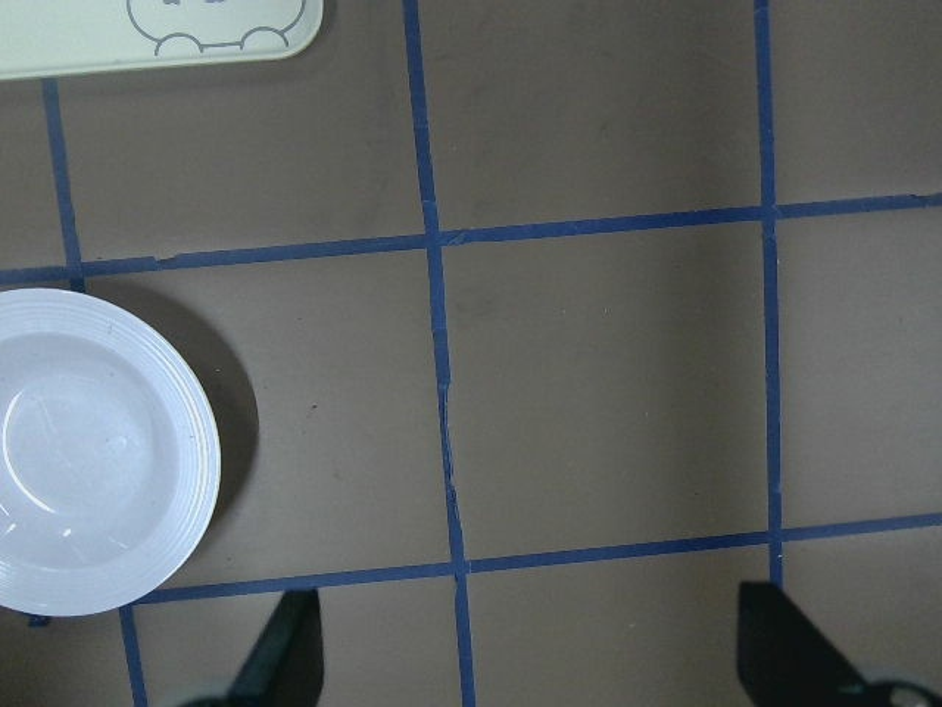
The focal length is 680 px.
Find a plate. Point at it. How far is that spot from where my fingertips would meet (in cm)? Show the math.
Where the fingertips would meet: pixel (524, 600), depth ~ 16.0 cm
Plate: pixel (89, 449), depth ~ 47.7 cm
Forward = object depth - fingertip depth = 47.7 - 16.0 = 31.7 cm
Right of the fingertips ~ -28.1 cm
Down from the fingertips ~ 1.0 cm
Distance = sqrt(forward**2 + right**2 + down**2) = sqrt(31.7**2 + (-28.1)**2 + 1.0**2) = 42.4 cm
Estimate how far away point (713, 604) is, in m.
0.52
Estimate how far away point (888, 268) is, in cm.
49.4
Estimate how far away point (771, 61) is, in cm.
47.2
